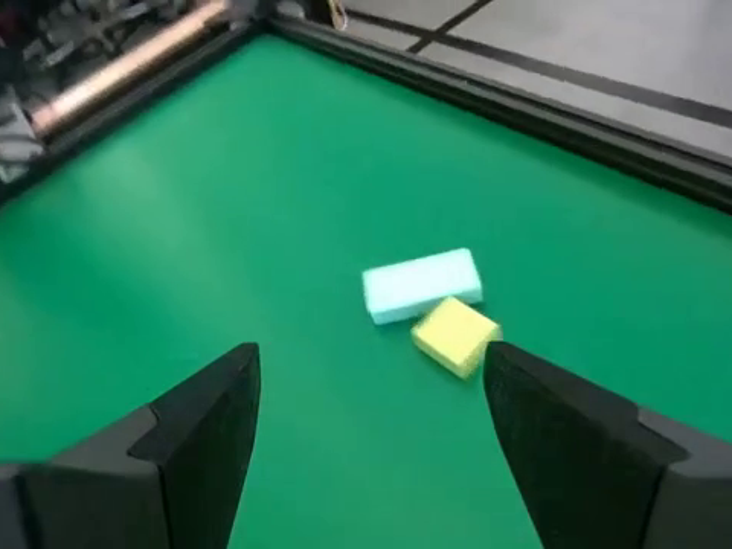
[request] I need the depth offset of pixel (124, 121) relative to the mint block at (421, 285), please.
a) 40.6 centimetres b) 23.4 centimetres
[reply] b
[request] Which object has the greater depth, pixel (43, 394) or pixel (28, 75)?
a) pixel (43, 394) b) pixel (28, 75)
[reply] b
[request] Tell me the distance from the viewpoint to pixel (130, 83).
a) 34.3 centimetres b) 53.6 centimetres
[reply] b
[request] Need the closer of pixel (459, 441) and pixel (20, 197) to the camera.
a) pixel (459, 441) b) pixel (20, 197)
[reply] a
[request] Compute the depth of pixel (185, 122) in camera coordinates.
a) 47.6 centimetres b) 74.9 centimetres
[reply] a
